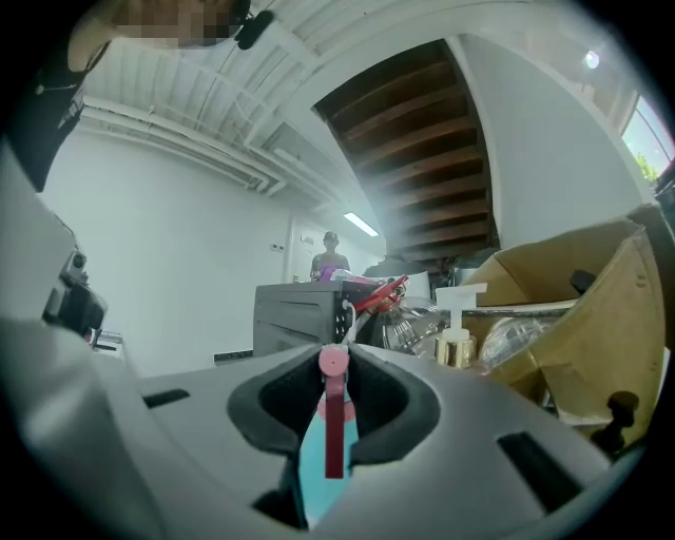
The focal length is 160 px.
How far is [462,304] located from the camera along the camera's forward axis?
0.116 m

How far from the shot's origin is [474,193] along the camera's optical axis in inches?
47.29

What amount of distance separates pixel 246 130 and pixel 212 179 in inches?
28.72

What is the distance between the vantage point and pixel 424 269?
3.516 ft

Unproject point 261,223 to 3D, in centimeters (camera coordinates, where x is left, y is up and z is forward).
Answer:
(105.5, 62.4, 203.0)

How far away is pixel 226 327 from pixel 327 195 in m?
2.220

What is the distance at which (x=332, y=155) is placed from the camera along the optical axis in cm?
153.9

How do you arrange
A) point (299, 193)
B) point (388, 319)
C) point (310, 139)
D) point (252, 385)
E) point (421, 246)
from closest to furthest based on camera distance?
1. point (252, 385)
2. point (388, 319)
3. point (310, 139)
4. point (421, 246)
5. point (299, 193)

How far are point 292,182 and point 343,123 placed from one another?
3.569ft

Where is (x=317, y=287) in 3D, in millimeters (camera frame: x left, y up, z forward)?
(56, -55, 453)

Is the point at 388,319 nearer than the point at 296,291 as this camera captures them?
Yes

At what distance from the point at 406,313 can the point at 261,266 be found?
202.0cm

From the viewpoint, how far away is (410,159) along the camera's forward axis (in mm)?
1286

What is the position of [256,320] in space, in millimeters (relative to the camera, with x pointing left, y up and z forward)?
(372, -239, 669)

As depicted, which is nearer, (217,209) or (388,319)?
(388,319)

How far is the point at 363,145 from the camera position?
1.310m

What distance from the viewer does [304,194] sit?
8.432 ft

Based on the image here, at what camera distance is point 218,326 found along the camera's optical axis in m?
1.515

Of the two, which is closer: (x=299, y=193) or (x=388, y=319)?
(x=388, y=319)

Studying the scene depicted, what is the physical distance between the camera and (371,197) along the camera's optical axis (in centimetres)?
164.4

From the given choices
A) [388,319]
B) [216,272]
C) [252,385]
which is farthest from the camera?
[216,272]

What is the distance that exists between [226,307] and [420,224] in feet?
7.951

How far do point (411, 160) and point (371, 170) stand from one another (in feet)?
1.350
